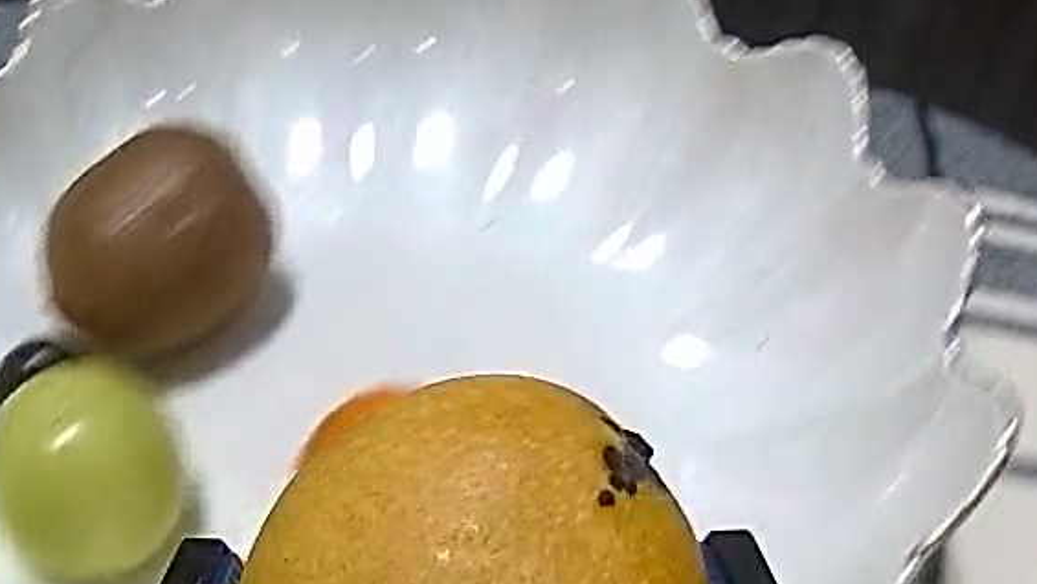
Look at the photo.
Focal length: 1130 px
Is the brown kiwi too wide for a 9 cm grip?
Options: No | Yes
No
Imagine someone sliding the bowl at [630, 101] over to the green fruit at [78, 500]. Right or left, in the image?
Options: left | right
left
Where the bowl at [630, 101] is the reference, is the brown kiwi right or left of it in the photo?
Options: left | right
left
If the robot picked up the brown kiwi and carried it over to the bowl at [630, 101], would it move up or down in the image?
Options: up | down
up
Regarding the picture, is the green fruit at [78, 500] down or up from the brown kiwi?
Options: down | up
down
